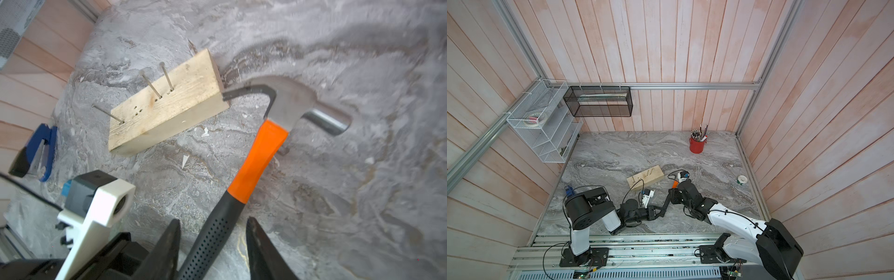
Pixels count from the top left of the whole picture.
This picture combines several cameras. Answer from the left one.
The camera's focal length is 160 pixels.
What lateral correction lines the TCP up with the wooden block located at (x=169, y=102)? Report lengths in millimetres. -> left 69 mm
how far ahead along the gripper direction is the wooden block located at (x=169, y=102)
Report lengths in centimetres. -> around 17 cm
